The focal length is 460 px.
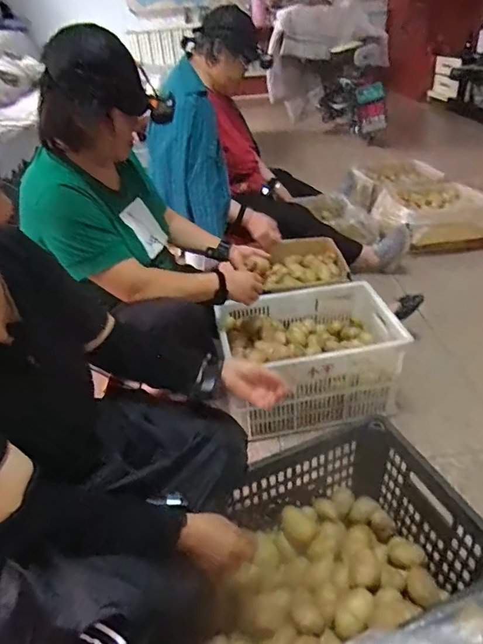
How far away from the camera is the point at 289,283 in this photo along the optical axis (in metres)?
1.615

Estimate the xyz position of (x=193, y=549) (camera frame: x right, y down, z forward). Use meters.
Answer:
(-0.072, 0.339, 0.686)

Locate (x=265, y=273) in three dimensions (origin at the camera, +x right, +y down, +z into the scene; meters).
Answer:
(0.072, -0.148, 1.395)

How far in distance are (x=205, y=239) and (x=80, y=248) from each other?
0.413 meters

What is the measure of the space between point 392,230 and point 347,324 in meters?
0.666

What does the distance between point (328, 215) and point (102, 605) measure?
1.877 m

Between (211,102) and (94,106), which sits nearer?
(94,106)

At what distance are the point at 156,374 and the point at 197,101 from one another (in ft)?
3.233

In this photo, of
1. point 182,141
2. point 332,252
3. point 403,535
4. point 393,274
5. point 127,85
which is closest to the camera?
point 403,535

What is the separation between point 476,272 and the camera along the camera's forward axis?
81.97 inches

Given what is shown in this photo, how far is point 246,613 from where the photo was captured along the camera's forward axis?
78.9 cm

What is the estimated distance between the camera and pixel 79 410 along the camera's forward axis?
0.838 m

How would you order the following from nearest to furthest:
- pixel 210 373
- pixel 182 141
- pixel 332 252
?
pixel 210 373
pixel 182 141
pixel 332 252

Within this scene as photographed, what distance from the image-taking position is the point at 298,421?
4.143 feet

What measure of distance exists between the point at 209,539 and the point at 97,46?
3.121 feet

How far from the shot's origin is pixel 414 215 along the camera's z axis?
6.779 feet

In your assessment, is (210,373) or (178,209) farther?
(178,209)

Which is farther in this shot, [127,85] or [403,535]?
[127,85]

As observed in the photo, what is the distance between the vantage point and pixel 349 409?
4.250 feet

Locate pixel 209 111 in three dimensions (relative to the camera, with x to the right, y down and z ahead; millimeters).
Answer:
(-111, -732, 1603)

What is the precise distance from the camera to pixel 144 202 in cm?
125.6

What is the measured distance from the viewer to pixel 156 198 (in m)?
1.294

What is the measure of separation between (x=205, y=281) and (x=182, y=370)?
253 millimetres
